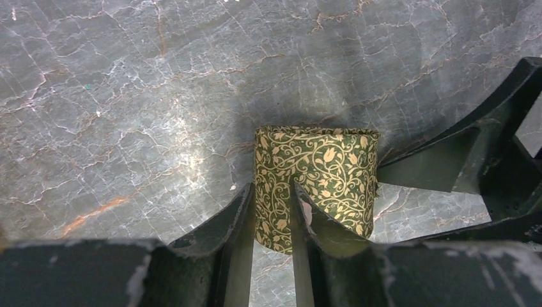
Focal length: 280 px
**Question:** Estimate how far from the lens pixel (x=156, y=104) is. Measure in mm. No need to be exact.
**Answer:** 191mm

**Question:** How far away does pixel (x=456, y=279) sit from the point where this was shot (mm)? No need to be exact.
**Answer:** 31mm

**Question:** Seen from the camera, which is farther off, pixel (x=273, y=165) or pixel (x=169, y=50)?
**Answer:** pixel (x=169, y=50)

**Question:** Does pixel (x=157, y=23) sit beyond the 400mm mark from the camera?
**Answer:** no

